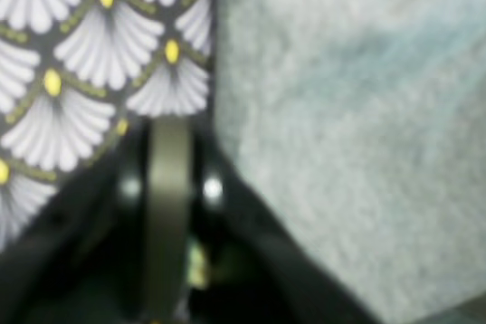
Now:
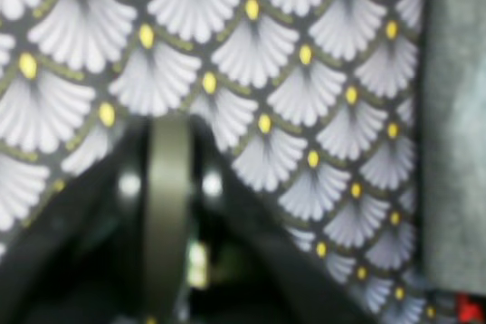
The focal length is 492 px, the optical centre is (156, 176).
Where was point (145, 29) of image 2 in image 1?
out of view
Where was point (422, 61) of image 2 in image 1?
[212, 91]
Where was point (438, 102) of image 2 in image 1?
[224, 142]
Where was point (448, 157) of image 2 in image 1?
hidden
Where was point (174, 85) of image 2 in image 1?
out of view
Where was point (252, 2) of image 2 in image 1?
out of view
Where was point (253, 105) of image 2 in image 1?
out of view
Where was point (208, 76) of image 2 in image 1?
out of view
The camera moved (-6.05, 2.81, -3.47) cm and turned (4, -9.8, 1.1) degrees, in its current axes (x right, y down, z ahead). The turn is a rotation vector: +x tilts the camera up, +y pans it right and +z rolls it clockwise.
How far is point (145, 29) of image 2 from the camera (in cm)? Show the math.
In image 1: out of view, so can't triangulate
Depth: about 14.9 cm
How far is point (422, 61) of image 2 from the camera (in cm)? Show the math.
In image 1: (212, 91)
Lens distortion: small
With the camera's turn undone = (212, 91) rotated by (-4, 9.8, -1.1) degrees = (297, 122)
Disparity in x = 297 - 422 = -125 px
Pixels from centre = 297 - 156 = 141 px
Depth = (focal length * move right - pixels from centre * move ahead) / disparity = (492 * (-6.05) - 141 * (-3.47)) / (-125) = (-2976.6 - (-489.27)) / (-125) = -2487.33 / (-125) = 19.9 cm
